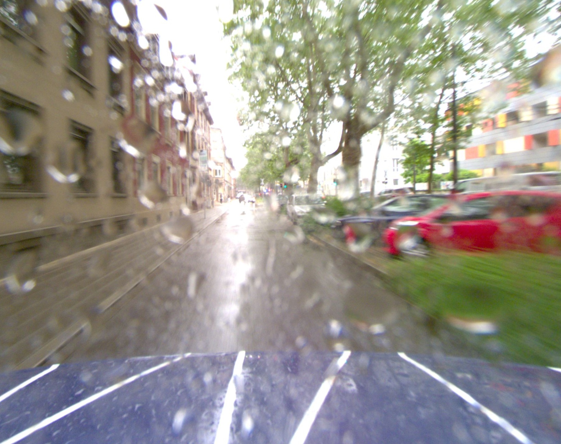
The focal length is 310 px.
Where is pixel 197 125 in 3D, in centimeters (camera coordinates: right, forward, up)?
(-797, 2801, 910)

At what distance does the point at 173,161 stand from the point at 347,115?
1155 centimetres

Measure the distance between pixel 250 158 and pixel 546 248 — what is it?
215 feet

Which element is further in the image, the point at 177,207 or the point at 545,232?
the point at 177,207

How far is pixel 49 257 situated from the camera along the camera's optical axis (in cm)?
648

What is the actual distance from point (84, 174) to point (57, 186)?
5.24 feet

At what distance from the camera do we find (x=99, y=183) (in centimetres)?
889

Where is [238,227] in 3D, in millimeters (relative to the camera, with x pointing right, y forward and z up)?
(-2234, 15540, -266)

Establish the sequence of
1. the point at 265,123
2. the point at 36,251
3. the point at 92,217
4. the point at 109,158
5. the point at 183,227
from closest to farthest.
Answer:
the point at 36,251 → the point at 92,217 → the point at 109,158 → the point at 183,227 → the point at 265,123

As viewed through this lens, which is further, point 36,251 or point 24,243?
point 36,251

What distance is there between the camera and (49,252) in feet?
21.2

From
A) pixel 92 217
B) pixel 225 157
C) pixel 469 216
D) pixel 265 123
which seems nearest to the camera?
pixel 469 216

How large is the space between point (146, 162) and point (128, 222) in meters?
3.52

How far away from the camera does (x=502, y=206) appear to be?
7.19m

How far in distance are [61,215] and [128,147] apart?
5.06m

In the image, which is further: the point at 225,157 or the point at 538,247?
the point at 225,157

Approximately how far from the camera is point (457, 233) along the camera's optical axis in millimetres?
6299

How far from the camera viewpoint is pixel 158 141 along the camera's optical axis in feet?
49.5

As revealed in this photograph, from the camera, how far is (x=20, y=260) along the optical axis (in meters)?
5.79

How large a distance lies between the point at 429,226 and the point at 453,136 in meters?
17.8

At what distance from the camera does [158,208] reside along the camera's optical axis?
49.4 feet

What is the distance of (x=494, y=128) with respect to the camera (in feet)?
119

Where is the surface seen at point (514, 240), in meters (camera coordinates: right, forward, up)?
(3.99, 6.03, -0.28)
